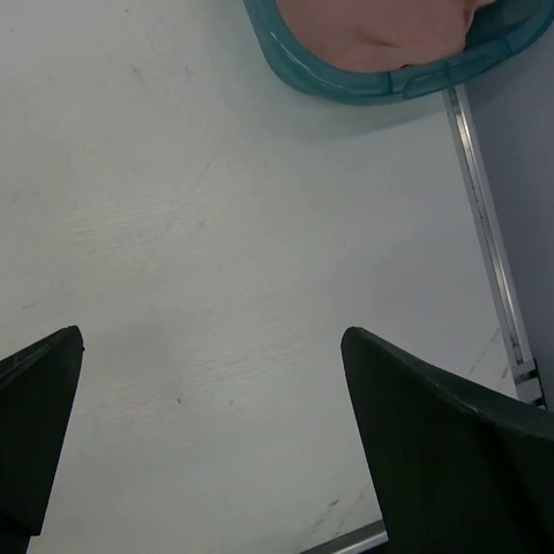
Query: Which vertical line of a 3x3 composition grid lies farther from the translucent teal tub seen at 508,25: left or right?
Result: left
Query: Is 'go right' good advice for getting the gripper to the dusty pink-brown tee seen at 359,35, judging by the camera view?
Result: yes
